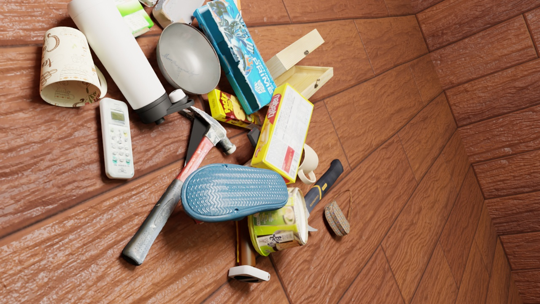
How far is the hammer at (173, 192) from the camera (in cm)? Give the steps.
Edge pixels: (207, 113), (137, 265)
Physical span across the view ≈ 30.2 cm
Span in pixels = √((207 - 137)² + (265 - 113)²) = 167 px
Focal length ≈ 390 px
Depth = focal length × physical span / span in pixels = 390 × 30.2 / 167 = 70.5 cm
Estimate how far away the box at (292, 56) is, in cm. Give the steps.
Edge pixels: (271, 75), (324, 40)
Physical span across the view ≈ 16.3 cm
Span in pixels = √((324 - 271)² + (75 - 40)²) = 64 px
Depth = focal length × physical span / span in pixels = 390 × 16.3 / 64 = 99.3 cm
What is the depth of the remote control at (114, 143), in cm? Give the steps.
Edge pixels: (113, 98), (120, 178)
Physical span across the view ≈ 13.1 cm
Span in pixels = √((120 - 113)² + (178 - 98)²) = 80 px
Depth = focal length × physical span / span in pixels = 390 × 13.1 / 80 = 63.9 cm
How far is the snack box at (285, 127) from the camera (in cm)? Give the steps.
Edge pixels: (288, 83), (261, 168)
Physical span across the view ≈ 18.7 cm
Span in pixels = √((288 - 261)² + (168 - 83)²) = 89 px
Depth = focal length × physical span / span in pixels = 390 × 18.7 / 89 = 81.9 cm
